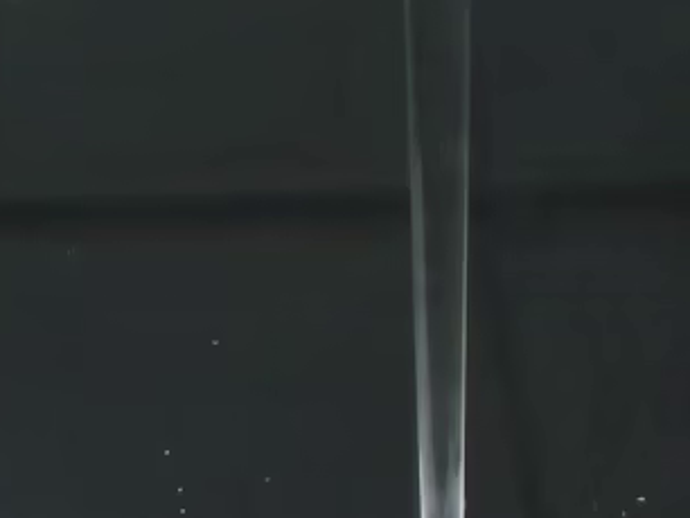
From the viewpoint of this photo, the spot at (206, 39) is 629 millimeters away.
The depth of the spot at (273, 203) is 552 millimeters.
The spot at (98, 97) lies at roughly 597 millimeters from the camera.
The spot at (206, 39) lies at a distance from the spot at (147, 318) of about 175 millimeters.
